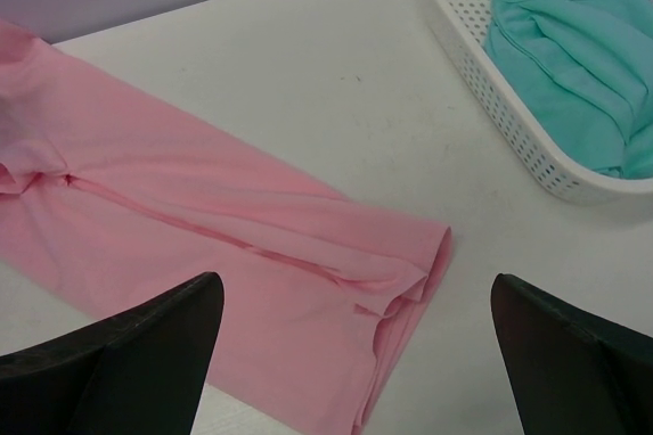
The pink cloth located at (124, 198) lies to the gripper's left.
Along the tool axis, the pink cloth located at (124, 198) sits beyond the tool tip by 8.7 in.
